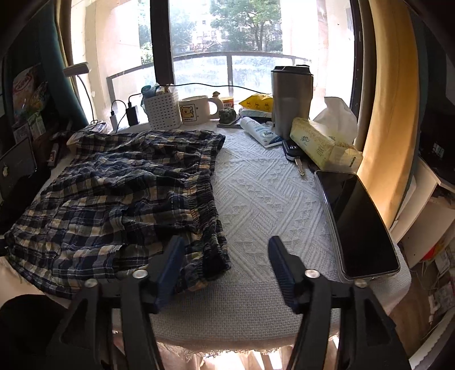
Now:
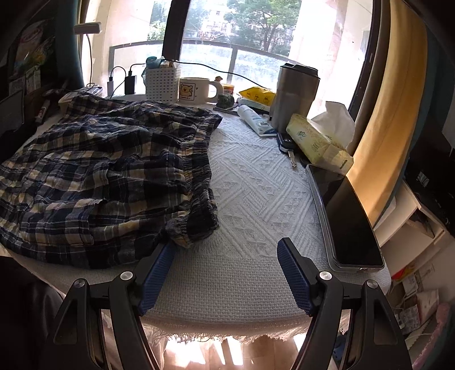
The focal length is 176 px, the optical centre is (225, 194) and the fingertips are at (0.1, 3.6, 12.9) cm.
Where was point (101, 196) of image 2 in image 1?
[120, 240]
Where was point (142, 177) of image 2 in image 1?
[153, 221]
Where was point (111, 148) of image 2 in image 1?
[123, 191]
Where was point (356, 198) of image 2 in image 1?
[368, 196]
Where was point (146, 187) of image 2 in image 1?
[157, 231]
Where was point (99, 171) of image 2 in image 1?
[114, 218]
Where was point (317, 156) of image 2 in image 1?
[323, 160]
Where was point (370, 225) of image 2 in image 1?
[384, 223]
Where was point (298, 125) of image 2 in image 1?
[300, 129]
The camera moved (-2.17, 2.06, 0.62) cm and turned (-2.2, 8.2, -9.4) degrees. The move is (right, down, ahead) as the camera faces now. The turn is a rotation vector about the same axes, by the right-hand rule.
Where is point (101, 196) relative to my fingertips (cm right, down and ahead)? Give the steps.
Match in image 1: (120, 240)
Lens distortion: too large to triangulate
Depth by eye ≈ 13.5 cm
Right of the camera ≈ -11.7 cm
Down from the camera ≈ 0.1 cm
From the fingertips = (right, down, depth) - fingertips = (-11.7, 0.1, 13.5) - (0.1, 3.6, 12.9) = (-11.8, -3.5, 0.6) cm
Is that point where the fingertips would close? no
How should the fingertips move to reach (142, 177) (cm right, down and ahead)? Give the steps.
Match in image 1: (153, 221)
Lens distortion: small
Without the rotation = (153, 221) rotated by (2.2, -8.2, 9.4) degrees = (119, 201)
Shift in y = 201 - 177 = 24 px
Pixels from centre = 201 - 194 = 7 px
Depth = (focal length * move down - pixels from centre * move ahead) / shift = (176 * 2.06 - 7 * 0.62) / 24 = (362.56 - 4.34) / 24 = 358.22 / 24 = 14.9 cm
Right of the camera ≈ -7.6 cm
Down from the camera ≈ -1.7 cm
From the fingertips = (right, down, depth) - fingertips = (-7.6, -1.7, 14.9) - (0.1, 3.6, 12.9) = (-7.7, -5.3, 2.0) cm
Is that point where the fingertips would close? no
